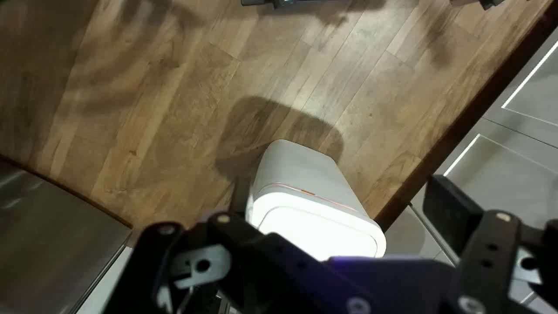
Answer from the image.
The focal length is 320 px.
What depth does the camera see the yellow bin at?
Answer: no yellow bin in view
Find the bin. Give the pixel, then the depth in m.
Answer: column 301, row 172, 1.03 m
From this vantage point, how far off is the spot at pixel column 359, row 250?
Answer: 0.84 m
